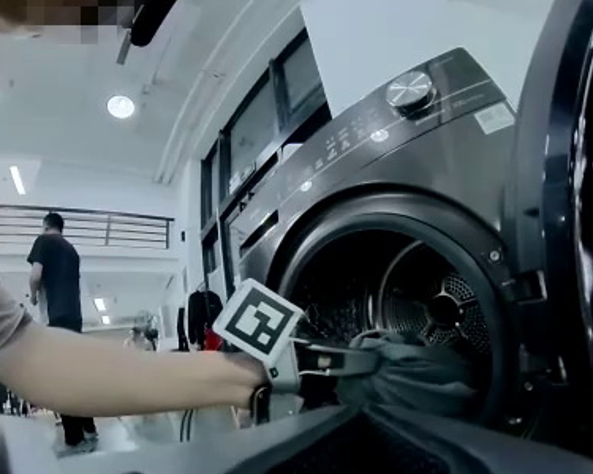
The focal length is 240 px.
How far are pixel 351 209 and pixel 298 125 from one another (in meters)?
2.39

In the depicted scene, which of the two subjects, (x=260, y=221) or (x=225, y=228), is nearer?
(x=260, y=221)

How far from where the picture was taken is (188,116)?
4469mm

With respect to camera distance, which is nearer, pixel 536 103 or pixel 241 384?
pixel 536 103

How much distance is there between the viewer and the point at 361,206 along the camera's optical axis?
0.33 metres

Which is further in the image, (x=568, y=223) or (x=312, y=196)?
(x=312, y=196)

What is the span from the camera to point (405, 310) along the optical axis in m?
0.68

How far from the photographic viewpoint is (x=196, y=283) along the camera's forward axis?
13.220 ft

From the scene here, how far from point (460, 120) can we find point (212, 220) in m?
4.17

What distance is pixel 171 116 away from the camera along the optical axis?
4551 mm

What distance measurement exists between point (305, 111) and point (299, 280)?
2397 mm

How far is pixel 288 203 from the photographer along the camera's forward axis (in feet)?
1.40

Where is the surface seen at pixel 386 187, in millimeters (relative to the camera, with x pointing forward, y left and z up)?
(290, -111, 67)

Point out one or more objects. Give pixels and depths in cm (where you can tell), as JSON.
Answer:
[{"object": "hall", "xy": [57, 282]}, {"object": "cloth", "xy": [419, 373], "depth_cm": 20.8}]

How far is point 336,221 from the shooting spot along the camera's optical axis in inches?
14.20

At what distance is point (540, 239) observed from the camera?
4.25 inches

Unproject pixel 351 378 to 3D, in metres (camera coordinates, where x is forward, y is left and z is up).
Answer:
(0.239, -0.059, -0.165)

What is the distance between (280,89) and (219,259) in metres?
2.71
